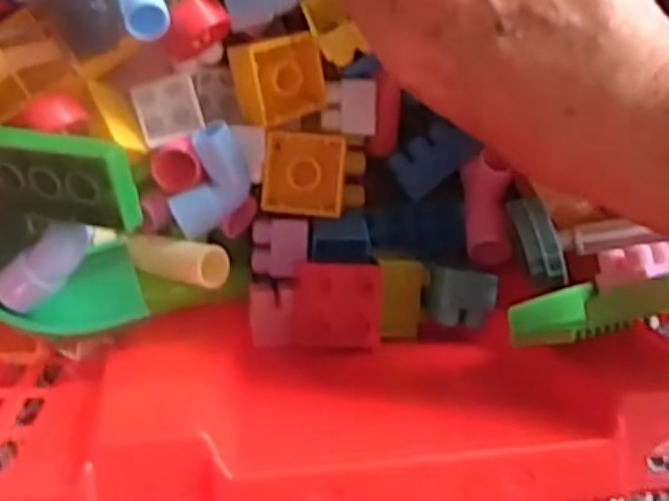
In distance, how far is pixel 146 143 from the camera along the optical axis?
33.6 cm

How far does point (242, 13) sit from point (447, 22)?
10.1 cm

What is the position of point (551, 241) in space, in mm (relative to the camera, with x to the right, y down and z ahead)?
(82, -4, 332)

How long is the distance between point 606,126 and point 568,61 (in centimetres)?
2.2

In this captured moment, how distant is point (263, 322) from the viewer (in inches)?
14.06

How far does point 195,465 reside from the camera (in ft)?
0.824

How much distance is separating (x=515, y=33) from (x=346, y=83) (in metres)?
0.110

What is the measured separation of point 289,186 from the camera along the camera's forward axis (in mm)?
355

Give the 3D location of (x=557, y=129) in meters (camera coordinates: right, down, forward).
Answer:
(0.067, -0.037, 0.263)

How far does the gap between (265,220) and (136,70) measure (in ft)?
0.262

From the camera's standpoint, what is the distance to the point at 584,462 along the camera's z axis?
10.38 inches

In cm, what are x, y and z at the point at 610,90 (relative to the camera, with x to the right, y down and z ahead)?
(8.1, -4.7, 25.4)

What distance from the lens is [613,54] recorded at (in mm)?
255

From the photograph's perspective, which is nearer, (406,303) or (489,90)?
(489,90)

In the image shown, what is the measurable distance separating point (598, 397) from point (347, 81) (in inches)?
6.32

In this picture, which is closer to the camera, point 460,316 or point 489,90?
point 489,90

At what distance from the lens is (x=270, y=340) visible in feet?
1.152

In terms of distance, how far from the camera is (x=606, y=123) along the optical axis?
0.257 meters

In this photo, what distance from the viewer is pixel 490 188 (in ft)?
1.216

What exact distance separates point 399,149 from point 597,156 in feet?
0.457
